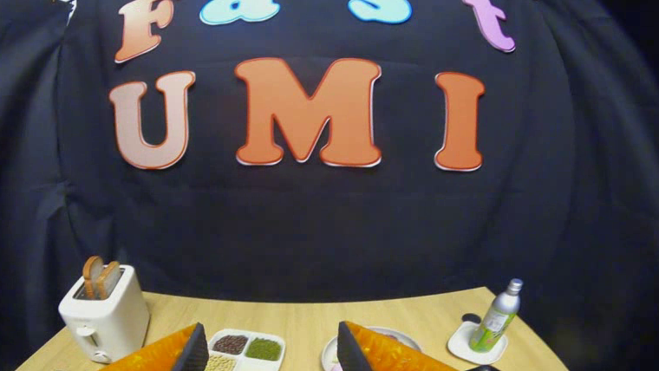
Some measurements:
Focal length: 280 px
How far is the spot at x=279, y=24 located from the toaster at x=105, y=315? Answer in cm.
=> Just about 88.7 cm.
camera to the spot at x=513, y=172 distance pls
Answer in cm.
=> I'd say 75.3 cm.
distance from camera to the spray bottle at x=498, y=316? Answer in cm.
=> It's about 41.3 cm away.
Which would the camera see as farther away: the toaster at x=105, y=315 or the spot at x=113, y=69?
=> Looks like the spot at x=113, y=69.
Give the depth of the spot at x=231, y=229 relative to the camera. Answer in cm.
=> 76.5 cm.
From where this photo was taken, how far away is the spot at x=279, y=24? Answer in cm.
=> It's 67.4 cm away.
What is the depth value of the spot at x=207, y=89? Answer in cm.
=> Roughly 70.4 cm from the viewpoint.
